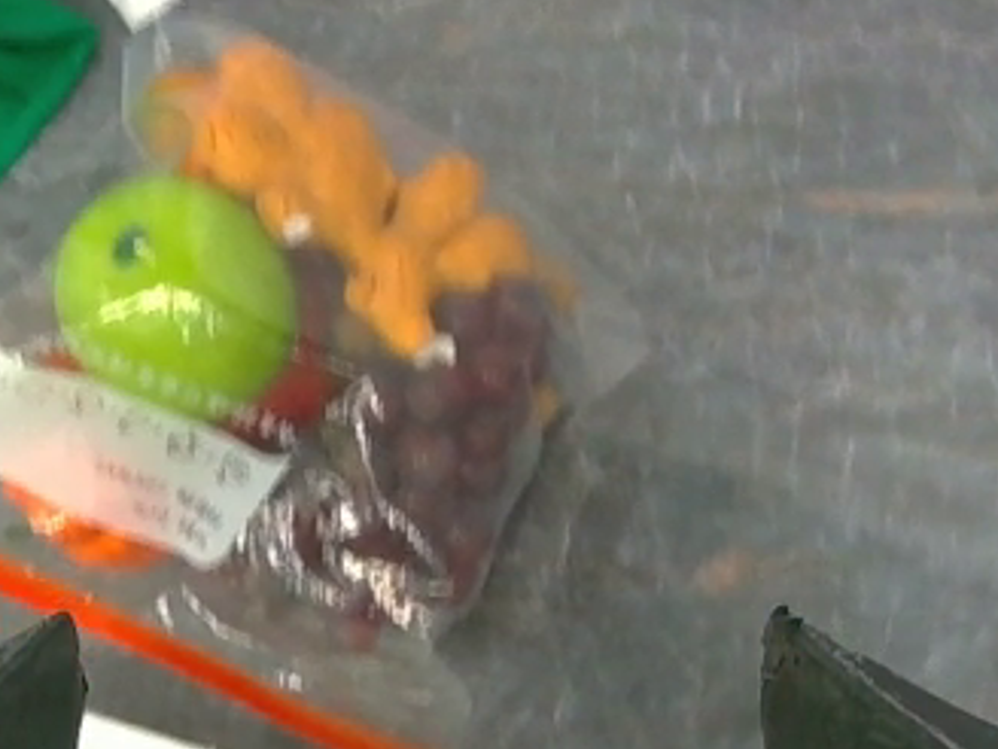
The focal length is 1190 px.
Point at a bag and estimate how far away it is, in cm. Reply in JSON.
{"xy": [241, 436], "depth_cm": 39.4}
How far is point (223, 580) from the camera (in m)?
0.422
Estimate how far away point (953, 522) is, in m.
0.453
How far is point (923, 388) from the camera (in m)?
0.471
